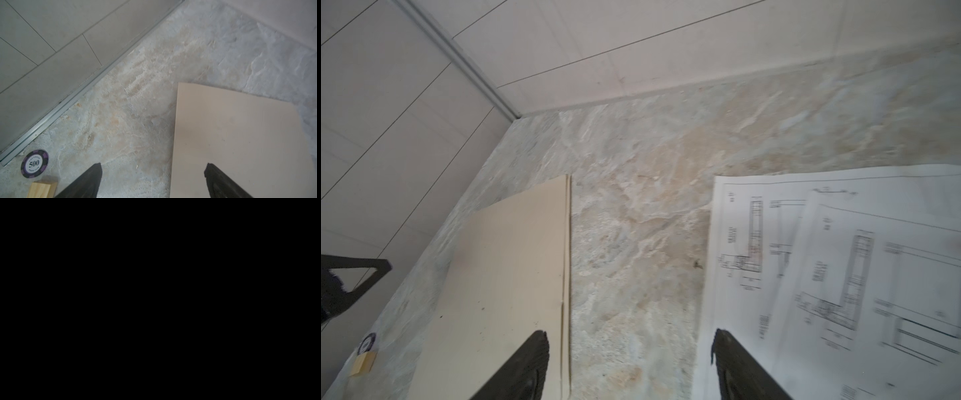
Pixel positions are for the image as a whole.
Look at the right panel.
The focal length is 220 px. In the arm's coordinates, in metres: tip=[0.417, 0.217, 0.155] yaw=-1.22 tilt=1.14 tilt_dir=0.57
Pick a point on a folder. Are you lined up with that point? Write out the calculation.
Folder: at (508, 276)
Where the gripper would land if lowered straight down: (695, 359)
Gap right in the image ≈ -0.270 m
Gap up in the image ≈ 0.111 m
Image right, in the arm's axes = (cos(yaw), sin(yaw)) = (cos(-1.22), sin(-1.22)) = (0.344, -0.939)
Image up, in the arm's axes = (-sin(yaw), cos(yaw)) = (0.939, 0.344)
Move = gap right · image right + gap up · image up = -0.270 · (0.344, -0.939) + 0.111 · (0.939, 0.344) = (0.011, 0.292) m
Target = tip + move = (0.417, 0.217) + (0.011, 0.292) = (0.428, 0.509) m
Distance to move = √(0.011² + 0.292²) = 0.292 m
Lined up (within 0.02 m)? 0.292 ≥ 0.02, so no
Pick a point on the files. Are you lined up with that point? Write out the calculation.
Files: at (840, 260)
Where the gripper would land if lowered straight down: (695, 359)
Gap right in the image ≈ 0.130 m
Gap up in the image ≈ 0.062 m
Image right, in the arm's axes = (cos(yaw), sin(yaw)) = (cos(-1.22), sin(-1.22)) = (0.344, -0.939)
Image up, in the arm's axes = (-sin(yaw), cos(yaw)) = (0.939, 0.344)
Move = gap right · image right + gap up · image up = 0.130 · (0.344, -0.939) + 0.062 · (0.939, 0.344) = (0.103, -0.101) m
Target = tip + move = (0.417, 0.217) + (0.103, -0.101) = (0.520, 0.116) m
Distance to move = √(0.103² + (-0.101)²) = 0.144 m
Lined up (within 0.02 m)? 0.144 ≥ 0.02, so no
